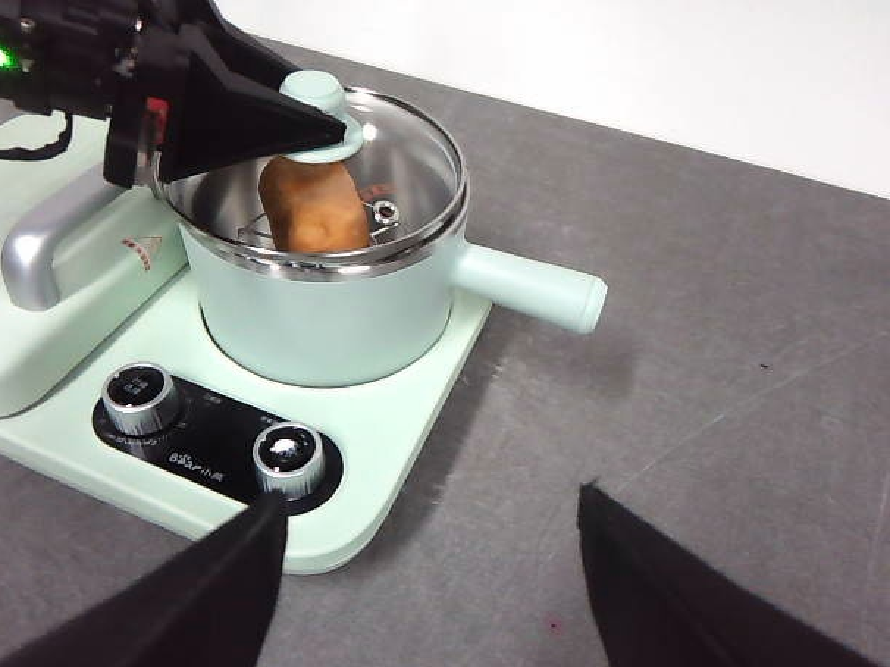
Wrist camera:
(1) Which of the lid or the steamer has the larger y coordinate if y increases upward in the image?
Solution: the lid
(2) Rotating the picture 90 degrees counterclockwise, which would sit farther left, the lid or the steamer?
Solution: the lid
